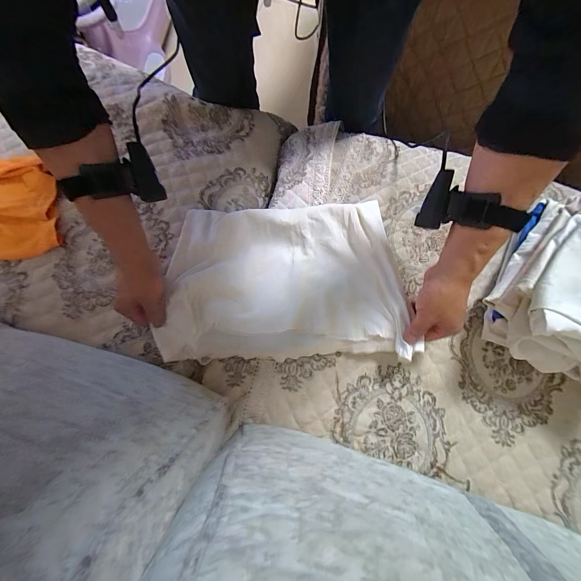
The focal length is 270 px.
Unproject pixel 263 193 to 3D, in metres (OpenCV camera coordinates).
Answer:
(-0.058, -0.208, 0.569)

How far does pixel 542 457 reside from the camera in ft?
1.308

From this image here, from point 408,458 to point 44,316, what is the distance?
60.9 centimetres

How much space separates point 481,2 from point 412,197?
1.266 feet

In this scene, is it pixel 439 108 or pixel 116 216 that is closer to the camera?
pixel 116 216

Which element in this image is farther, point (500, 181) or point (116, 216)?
point (116, 216)

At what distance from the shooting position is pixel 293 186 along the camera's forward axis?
0.518m

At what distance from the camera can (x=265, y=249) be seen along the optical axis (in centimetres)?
46.0

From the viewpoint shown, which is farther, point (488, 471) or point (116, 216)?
point (488, 471)

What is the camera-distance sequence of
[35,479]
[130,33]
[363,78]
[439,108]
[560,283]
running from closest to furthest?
[35,479] → [560,283] → [363,78] → [439,108] → [130,33]

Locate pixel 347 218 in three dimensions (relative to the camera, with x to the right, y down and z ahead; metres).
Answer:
(0.093, -0.117, 0.437)

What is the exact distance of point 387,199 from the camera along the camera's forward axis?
486 mm

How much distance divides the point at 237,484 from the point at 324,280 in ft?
0.948

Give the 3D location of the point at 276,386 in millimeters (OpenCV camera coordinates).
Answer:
(-21, 147, 408)

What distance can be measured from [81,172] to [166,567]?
0.376 m

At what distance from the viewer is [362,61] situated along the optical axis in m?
0.451

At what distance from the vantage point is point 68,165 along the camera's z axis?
29.6 centimetres

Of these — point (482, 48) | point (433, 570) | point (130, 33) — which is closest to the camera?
point (433, 570)

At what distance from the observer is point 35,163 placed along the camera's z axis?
1.628 ft

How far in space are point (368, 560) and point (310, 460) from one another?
11.6 centimetres

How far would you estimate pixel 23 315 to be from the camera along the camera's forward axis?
0.437 metres

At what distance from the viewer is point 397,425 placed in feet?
1.299

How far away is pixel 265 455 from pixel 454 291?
295 millimetres
